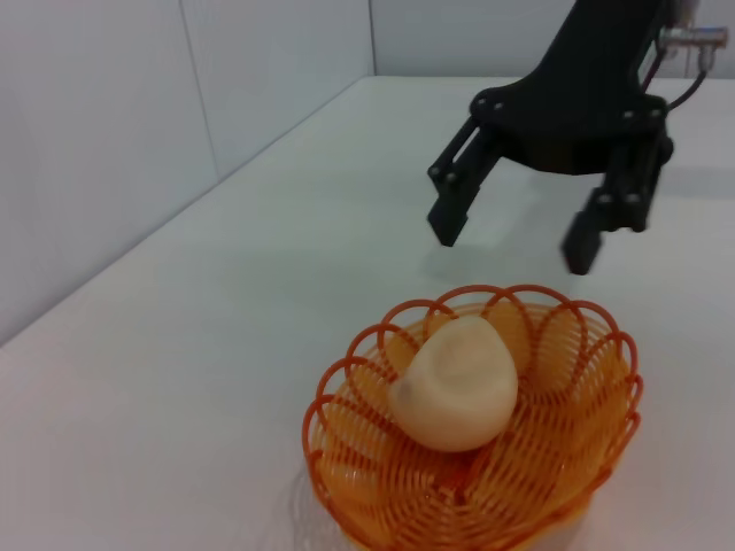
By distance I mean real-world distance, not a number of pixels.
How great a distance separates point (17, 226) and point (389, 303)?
0.230 metres

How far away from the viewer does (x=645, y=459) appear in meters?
0.303

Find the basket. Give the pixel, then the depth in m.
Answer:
(346, 454), 0.290 m

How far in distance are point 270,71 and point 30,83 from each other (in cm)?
26.9

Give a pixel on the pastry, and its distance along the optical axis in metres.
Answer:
[456,385], 0.287 metres

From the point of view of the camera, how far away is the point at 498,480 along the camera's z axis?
11.27 inches

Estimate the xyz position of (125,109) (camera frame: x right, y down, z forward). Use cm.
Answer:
(-16.2, -11.7, 48.9)

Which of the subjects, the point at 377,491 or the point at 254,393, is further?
the point at 254,393

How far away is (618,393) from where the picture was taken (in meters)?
0.300

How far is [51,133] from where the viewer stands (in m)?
0.437

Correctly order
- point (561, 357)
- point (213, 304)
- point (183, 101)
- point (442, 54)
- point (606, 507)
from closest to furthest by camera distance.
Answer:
point (606, 507) → point (561, 357) → point (213, 304) → point (183, 101) → point (442, 54)

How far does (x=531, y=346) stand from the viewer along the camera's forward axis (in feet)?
1.138

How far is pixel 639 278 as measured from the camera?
0.424m

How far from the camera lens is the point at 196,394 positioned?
367 mm

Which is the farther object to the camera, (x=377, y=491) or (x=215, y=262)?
(x=215, y=262)

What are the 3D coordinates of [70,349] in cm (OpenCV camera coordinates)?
(-16.9, 4.2, 41.3)

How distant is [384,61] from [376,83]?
0.108ft

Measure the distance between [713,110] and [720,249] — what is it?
10.62 inches

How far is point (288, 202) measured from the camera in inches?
22.20
